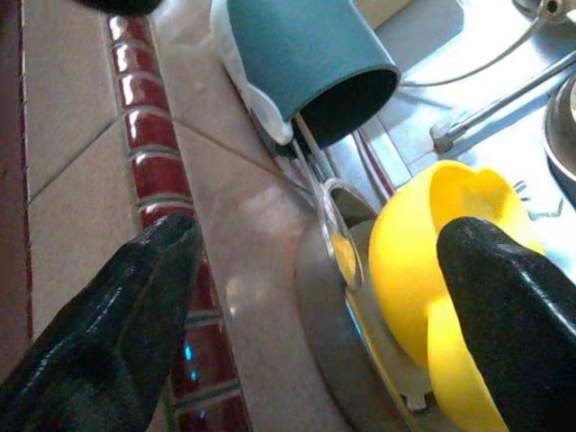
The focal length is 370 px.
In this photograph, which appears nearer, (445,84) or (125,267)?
(125,267)

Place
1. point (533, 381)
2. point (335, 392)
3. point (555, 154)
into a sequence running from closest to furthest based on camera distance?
point (533, 381), point (335, 392), point (555, 154)

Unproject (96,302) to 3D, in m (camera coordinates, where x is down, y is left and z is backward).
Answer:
(0.015, 0.032, -0.061)

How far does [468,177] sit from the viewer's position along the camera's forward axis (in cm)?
20.6

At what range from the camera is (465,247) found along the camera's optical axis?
87 mm

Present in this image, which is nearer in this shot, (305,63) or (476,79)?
(305,63)

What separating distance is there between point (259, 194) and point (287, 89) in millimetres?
58

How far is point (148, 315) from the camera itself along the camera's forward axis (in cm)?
6.7

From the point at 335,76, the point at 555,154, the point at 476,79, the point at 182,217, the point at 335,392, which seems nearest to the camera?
the point at 182,217

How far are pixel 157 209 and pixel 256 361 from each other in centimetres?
6.2

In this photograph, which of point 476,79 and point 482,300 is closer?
point 482,300

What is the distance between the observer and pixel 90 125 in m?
0.160

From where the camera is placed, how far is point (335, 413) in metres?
0.143

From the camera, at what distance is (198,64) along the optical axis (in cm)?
19.6

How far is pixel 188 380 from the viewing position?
0.320 ft

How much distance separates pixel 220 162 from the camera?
0.164m

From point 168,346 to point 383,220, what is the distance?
5.20 inches

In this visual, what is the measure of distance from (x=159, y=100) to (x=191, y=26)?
0.090 m

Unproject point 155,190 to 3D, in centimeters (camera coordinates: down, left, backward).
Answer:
(-0.8, 4.7, -12.9)

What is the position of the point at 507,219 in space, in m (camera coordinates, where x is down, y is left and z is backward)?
(0.004, -0.132, -0.218)

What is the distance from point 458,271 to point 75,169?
6.12 inches

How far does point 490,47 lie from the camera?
0.626 meters

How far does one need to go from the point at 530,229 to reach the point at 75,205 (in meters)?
0.246
